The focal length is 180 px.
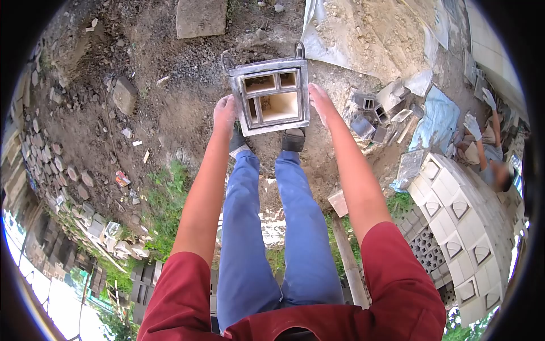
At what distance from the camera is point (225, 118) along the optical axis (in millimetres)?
435

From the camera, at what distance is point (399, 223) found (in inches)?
51.43

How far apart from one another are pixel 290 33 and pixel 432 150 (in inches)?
53.27

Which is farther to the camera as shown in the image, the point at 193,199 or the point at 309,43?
the point at 309,43

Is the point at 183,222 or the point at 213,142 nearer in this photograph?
the point at 183,222

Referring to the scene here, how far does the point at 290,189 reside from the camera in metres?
0.70

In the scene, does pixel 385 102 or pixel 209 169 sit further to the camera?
pixel 385 102

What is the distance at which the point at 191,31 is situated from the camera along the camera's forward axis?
44.4cm

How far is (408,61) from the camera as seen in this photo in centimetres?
53.1

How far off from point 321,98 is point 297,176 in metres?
0.38

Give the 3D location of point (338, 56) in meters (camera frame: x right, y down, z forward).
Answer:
(0.304, -0.522, 0.584)

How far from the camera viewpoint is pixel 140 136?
945mm

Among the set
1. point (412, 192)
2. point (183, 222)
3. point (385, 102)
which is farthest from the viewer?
point (412, 192)

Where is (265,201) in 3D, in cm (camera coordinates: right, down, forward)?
(-2.3, 16.6, 115.0)

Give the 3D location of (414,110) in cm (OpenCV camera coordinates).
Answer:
(84.4, -38.2, 69.0)

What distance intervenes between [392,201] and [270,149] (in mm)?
1245

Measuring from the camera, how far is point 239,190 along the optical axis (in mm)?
618

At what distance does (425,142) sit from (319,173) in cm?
87.3

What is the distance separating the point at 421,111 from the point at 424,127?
21.5 centimetres

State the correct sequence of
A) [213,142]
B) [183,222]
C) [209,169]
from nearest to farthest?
1. [183,222]
2. [209,169]
3. [213,142]

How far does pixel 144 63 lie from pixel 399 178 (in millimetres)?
1839

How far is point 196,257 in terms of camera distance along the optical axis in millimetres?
243

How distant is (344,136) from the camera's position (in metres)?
0.41
